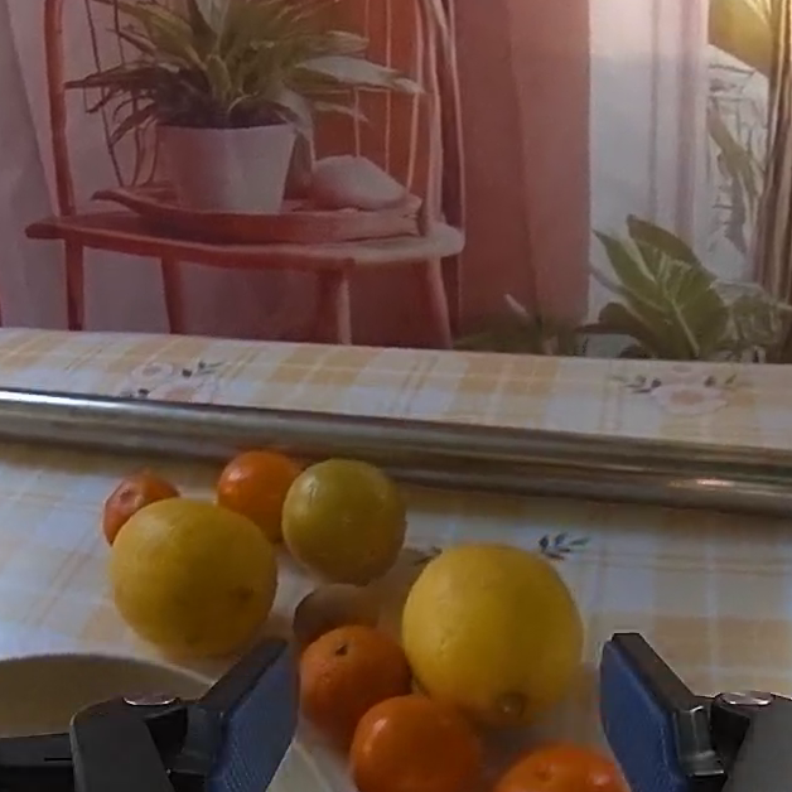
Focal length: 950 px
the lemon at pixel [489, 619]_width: 5.6 centimeters
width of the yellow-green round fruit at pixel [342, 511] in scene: 4.6 centimeters
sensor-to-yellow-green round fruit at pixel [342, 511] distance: 34.3 centimeters
